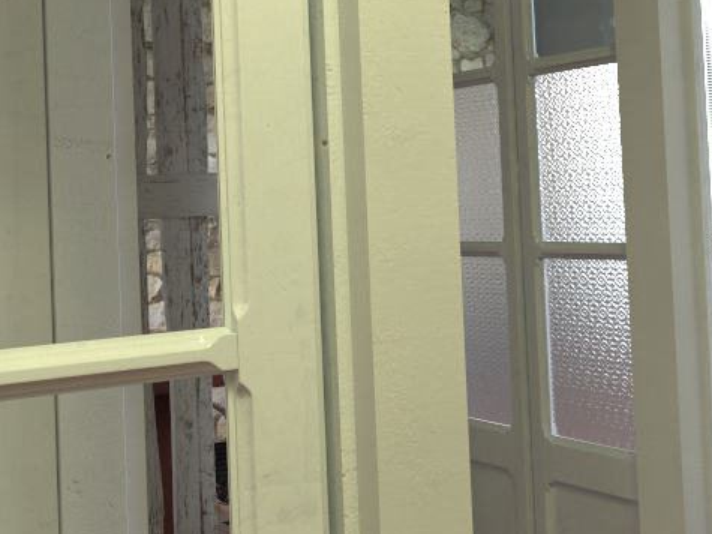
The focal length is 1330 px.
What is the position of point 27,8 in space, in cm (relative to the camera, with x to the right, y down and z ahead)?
(-48, -38, 197)

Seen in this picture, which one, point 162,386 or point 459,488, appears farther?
point 162,386

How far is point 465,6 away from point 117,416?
167 centimetres

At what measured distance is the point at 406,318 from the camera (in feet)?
4.09

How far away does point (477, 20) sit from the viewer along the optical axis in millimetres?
3275

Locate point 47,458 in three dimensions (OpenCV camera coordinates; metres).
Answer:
(-0.44, 0.27, 2.01)

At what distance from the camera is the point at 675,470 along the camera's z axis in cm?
261

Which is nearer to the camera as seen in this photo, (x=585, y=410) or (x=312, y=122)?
(x=312, y=122)

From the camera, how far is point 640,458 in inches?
106

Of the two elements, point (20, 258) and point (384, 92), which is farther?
point (20, 258)

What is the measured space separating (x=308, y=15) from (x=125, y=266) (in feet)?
2.88

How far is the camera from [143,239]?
3.67 meters

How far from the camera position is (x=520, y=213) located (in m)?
3.18

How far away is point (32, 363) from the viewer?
3.71 feet

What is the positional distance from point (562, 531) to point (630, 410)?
1.35 feet

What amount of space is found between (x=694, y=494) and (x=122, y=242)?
1.26 metres

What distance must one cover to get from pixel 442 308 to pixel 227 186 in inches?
9.2

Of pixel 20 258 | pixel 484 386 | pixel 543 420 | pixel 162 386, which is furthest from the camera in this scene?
pixel 162 386

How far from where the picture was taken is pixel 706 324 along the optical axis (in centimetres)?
261

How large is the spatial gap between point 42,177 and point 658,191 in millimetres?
1210

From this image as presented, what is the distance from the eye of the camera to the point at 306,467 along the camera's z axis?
1.25 meters

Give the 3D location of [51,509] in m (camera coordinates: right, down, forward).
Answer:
(-0.43, 0.34, 2.01)

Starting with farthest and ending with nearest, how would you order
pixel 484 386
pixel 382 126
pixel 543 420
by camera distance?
pixel 484 386 → pixel 543 420 → pixel 382 126
